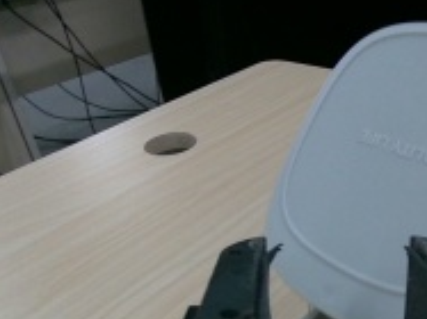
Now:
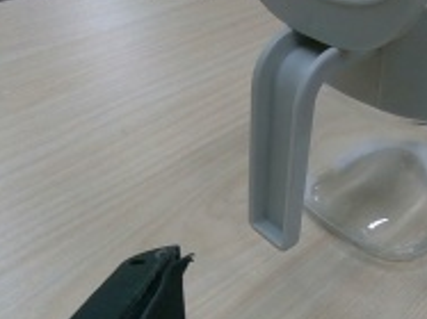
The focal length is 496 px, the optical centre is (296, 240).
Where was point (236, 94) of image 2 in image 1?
hidden
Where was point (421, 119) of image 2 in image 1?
out of view
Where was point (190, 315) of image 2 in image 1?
out of view
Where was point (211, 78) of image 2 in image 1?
[211, 256]
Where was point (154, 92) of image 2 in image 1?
[156, 280]
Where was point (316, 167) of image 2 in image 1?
out of view
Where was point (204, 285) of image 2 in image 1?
out of view
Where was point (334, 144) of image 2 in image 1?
out of view
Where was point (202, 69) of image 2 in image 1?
[201, 245]
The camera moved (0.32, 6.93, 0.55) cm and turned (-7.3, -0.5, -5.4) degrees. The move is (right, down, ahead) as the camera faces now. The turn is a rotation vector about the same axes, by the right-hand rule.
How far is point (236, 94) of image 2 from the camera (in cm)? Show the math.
Match in image 1: hidden, so can't triangulate
Depth by eye ≈ 30.4 cm
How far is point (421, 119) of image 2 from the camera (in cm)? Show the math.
Match in image 1: out of view, so can't triangulate
Depth by eye ≈ 15.7 cm
